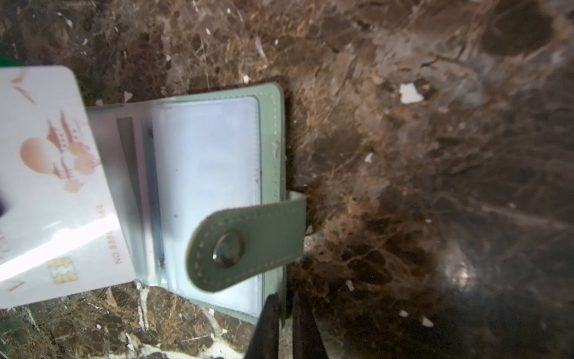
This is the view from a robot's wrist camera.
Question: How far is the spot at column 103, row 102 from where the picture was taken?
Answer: Approximately 13.8 centimeters.

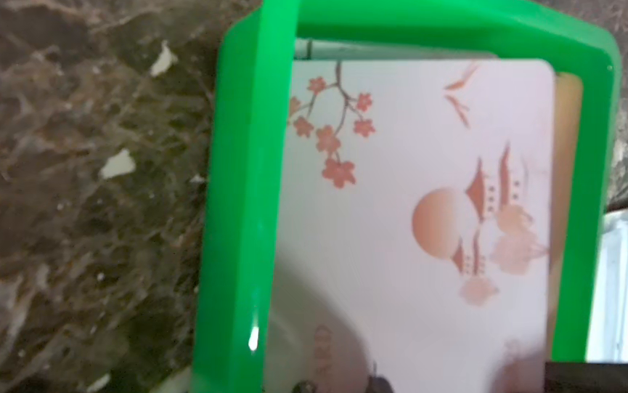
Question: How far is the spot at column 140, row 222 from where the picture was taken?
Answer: Approximately 10.0 centimeters.

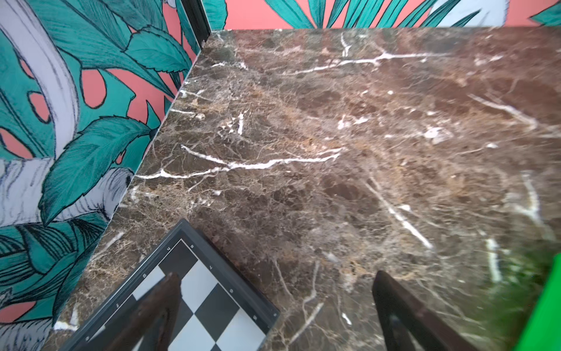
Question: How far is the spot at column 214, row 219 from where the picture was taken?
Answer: Approximately 23.8 centimeters.

